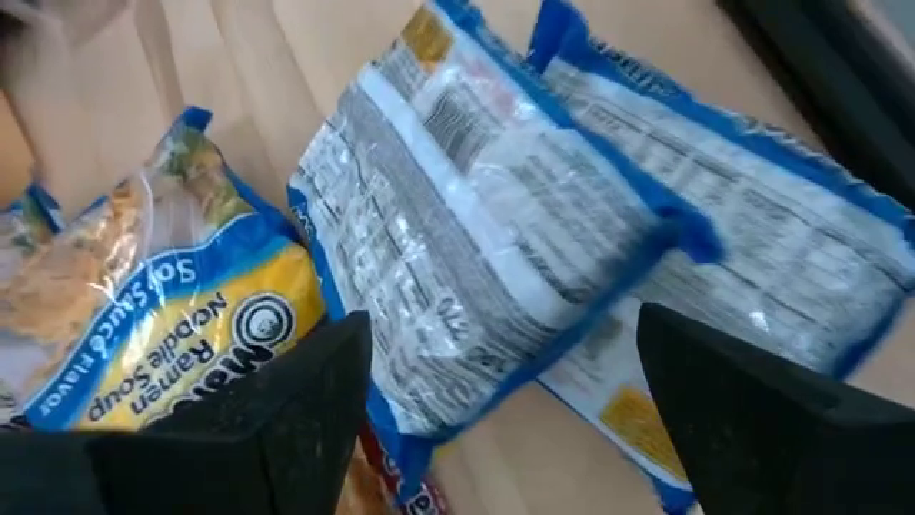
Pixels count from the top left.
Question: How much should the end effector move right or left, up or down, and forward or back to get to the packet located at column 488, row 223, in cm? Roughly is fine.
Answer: 0 left, 2 up, 2 forward

